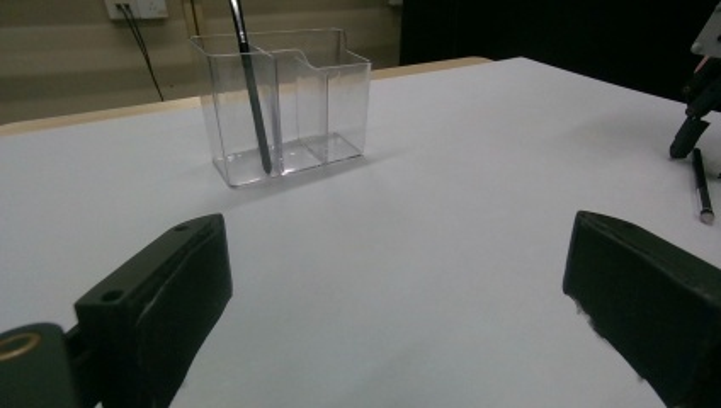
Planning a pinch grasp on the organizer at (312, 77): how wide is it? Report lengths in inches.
Approx. 5.1 inches
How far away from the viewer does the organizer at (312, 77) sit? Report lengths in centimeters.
Approx. 27.3 centimeters
